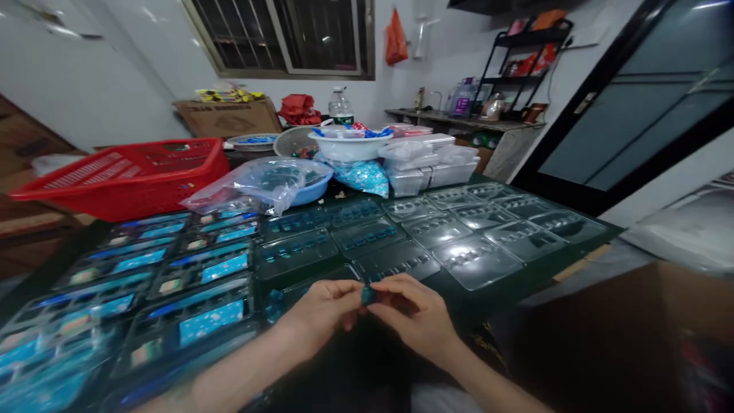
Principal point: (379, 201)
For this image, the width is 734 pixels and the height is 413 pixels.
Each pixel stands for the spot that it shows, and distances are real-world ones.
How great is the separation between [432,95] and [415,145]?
1.767 metres

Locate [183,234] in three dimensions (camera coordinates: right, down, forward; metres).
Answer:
(-0.476, 0.105, 0.440)

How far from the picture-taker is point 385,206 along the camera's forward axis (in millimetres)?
551

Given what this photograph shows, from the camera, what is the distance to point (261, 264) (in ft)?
1.217

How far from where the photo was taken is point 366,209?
0.533 metres

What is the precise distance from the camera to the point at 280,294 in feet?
0.988

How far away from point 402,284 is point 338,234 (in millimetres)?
260

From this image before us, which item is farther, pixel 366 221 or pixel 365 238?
pixel 366 221

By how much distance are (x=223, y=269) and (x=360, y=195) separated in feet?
1.326

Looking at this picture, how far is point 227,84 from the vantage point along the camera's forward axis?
3.054 feet

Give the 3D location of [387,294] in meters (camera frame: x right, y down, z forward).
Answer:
(0.010, 0.157, 0.230)

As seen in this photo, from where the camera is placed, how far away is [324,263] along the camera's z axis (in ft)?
1.203

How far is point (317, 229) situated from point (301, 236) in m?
0.042

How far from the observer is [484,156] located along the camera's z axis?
1.407 metres

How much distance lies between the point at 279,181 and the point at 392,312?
40.2 centimetres

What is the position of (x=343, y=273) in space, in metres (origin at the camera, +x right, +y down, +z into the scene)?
(-0.066, 0.181, 0.344)

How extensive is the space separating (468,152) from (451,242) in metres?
0.443

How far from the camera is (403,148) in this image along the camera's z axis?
562 millimetres

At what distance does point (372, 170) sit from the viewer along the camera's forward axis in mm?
584
